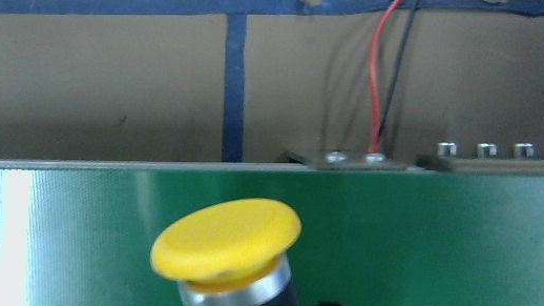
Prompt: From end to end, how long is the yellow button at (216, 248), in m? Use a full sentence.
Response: The estimated length of the yellow button at (216, 248) is 0.042 m.

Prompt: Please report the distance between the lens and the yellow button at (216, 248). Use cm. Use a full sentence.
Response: From the viewpoint of this photo, the yellow button at (216, 248) is 12.7 cm away.

